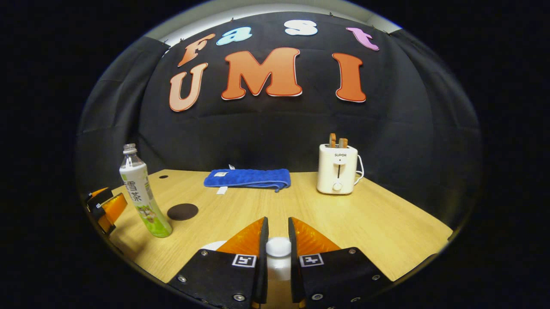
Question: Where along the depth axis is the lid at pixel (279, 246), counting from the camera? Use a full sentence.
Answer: The camera is separated from the lid at pixel (279, 246) by 0.094 meters.

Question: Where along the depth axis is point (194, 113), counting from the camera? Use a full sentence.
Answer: The camera is separated from point (194, 113) by 0.629 meters.

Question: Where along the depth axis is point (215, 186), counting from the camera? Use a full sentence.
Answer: The camera is separated from point (215, 186) by 0.525 meters.

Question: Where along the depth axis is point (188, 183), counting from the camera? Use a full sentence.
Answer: The camera is separated from point (188, 183) by 0.542 meters.

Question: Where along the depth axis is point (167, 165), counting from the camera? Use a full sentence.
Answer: The camera is separated from point (167, 165) by 0.742 meters.

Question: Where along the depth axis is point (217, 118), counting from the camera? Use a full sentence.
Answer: The camera is separated from point (217, 118) by 0.638 meters.

